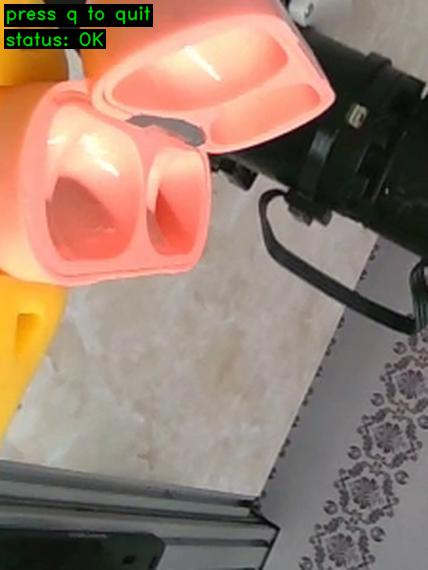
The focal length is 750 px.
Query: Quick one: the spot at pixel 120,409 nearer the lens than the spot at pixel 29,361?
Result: No.
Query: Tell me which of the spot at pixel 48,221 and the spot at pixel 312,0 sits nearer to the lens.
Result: The spot at pixel 48,221.
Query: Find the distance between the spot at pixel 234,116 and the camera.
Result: 11.1 centimetres.
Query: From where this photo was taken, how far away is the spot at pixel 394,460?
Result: 78.1 centimetres.
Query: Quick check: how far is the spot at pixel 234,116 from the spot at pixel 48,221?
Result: 3.9 centimetres.
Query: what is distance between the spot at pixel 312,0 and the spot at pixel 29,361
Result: 20.6 centimetres.
